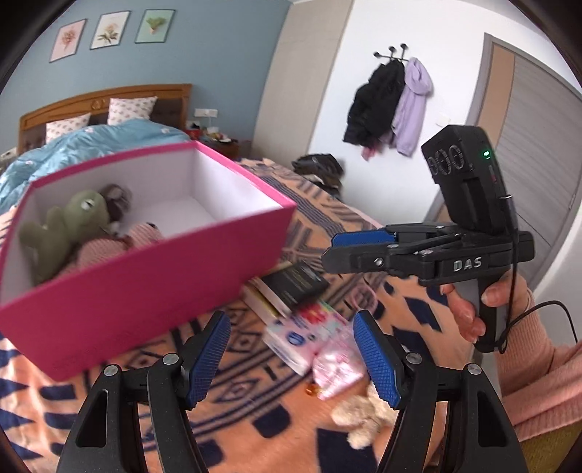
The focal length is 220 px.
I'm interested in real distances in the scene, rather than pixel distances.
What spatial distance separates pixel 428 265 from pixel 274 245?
16.2 cm

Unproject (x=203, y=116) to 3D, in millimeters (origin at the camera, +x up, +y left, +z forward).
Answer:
(1399, 882, 1786)

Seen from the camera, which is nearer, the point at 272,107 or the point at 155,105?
the point at 155,105

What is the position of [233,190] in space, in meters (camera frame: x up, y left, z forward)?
(0.088, 0.078, 0.282)

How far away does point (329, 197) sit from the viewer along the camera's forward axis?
531 millimetres

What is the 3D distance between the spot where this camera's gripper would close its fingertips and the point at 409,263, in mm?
75

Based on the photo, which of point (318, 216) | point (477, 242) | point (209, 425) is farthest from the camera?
point (318, 216)

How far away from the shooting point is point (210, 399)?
0.490ft

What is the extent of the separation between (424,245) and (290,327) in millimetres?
136

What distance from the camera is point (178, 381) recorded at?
0.065 m

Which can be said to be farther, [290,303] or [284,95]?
[284,95]

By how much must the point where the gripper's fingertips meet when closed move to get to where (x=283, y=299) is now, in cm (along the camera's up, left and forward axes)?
(-0.5, 0.8, 7.2)

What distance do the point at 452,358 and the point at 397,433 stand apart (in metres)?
0.286

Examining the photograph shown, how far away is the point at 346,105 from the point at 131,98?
179.4 centimetres

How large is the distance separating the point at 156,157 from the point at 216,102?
82.99 inches

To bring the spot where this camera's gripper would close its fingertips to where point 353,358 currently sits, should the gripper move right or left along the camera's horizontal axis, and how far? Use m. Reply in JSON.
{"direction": "right", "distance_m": 0.048}

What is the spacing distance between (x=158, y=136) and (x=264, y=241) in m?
1.521

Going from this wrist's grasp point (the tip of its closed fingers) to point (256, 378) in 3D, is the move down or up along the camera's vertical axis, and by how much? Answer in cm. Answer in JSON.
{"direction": "down", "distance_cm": 7.3}

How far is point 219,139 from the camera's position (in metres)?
1.885

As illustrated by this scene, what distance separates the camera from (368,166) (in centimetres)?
147.7

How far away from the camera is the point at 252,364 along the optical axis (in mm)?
188

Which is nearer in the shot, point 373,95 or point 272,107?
point 373,95

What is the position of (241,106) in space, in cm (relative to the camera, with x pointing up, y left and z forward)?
(160.0, 54.1, 195.3)

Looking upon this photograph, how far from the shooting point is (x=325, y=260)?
0.499 ft

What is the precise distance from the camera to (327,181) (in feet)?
5.254

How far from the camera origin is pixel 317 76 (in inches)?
58.04

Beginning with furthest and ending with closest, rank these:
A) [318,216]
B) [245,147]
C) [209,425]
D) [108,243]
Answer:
1. [245,147]
2. [318,216]
3. [108,243]
4. [209,425]
